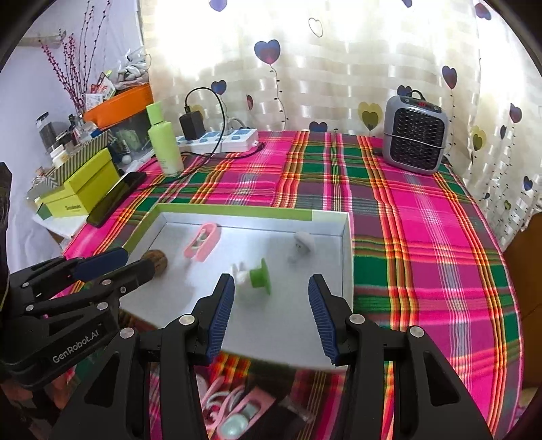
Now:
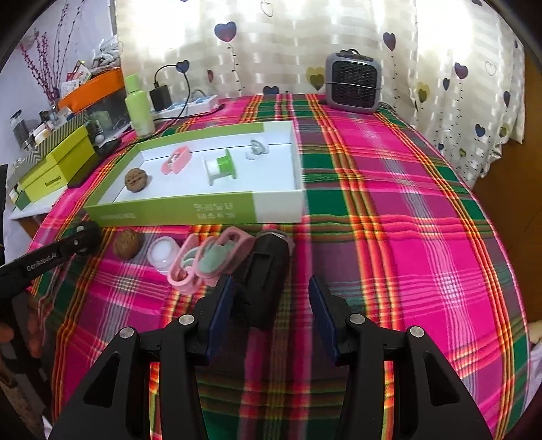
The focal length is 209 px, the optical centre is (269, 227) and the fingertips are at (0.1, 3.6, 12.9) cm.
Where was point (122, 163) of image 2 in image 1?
[142, 225]
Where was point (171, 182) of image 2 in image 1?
[195, 271]
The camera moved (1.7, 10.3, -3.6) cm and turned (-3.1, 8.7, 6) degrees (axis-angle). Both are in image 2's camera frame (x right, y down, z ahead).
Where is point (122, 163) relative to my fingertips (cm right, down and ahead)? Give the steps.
Same point in image 1: (142, 225)
Lens distortion: too large to triangulate
Depth ~ 23.2 cm
Right of the camera ~ -20.8 cm
Down from the camera ~ -9.0 cm
Offset = (right, down, depth) - fingertips = (-20.8, -9.0, 23.2) - (0.1, 3.6, 12.9) = (-20.9, -12.6, 10.3) cm
Would the fingertips close on that exact spot? no
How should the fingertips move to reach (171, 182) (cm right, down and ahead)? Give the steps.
Same point in image 1: (195, 271)
Lens distortion: too large to triangulate
Depth ~ 23.3 cm
Right of the camera ~ -12.0 cm
Down from the camera ~ -5.5 cm
Offset = (right, down, depth) - fingertips = (-12.0, -5.5, 23.3) - (0.1, 3.6, 12.9) = (-12.1, -9.1, 10.4) cm
Would the fingertips close on that exact spot? no
